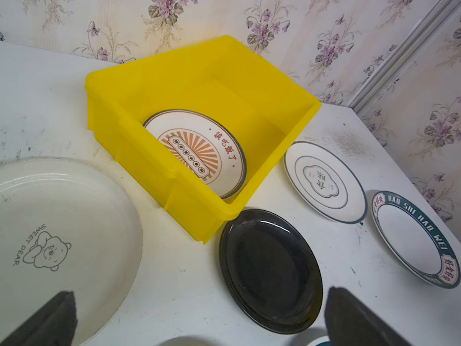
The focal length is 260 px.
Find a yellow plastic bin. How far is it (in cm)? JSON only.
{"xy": [211, 77], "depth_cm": 60.1}
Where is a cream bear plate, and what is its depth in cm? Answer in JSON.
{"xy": [38, 231], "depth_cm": 28.1}
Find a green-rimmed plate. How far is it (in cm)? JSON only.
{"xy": [413, 235], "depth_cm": 50.9}
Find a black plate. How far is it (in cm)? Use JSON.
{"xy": [270, 271], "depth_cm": 34.8}
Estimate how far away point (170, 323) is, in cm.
27.4
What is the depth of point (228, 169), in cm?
42.4
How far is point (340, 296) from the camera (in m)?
0.09
